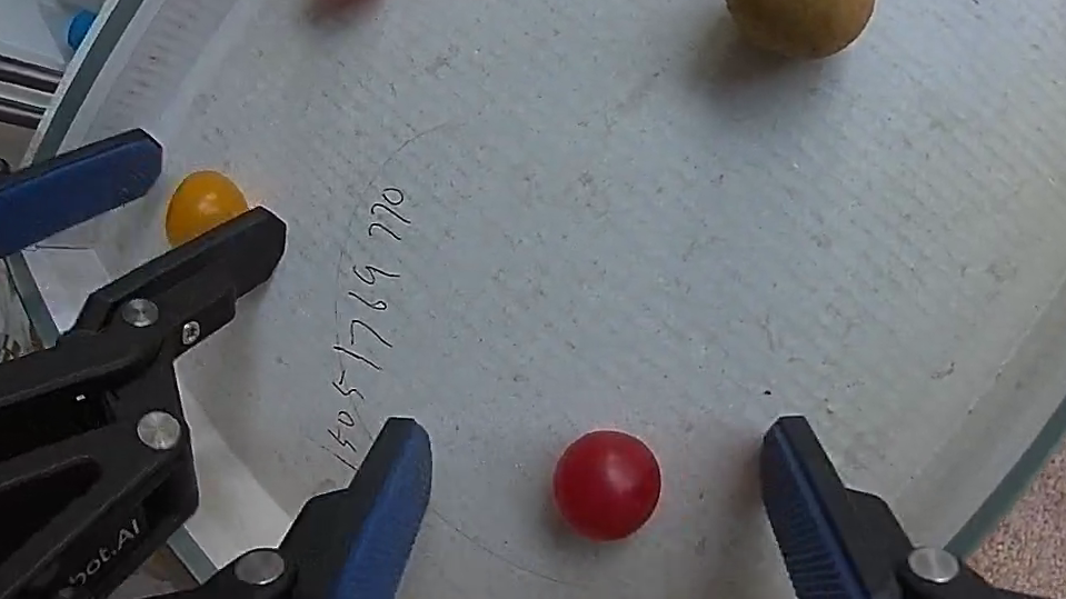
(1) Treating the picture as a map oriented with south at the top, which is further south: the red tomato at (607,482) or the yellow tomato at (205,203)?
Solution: the yellow tomato
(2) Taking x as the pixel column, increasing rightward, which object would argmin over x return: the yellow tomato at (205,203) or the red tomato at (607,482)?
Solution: the yellow tomato
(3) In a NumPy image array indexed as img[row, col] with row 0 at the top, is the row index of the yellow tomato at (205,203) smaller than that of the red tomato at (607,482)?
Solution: yes
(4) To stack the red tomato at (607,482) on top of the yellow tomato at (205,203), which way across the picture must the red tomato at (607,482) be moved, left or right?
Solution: left
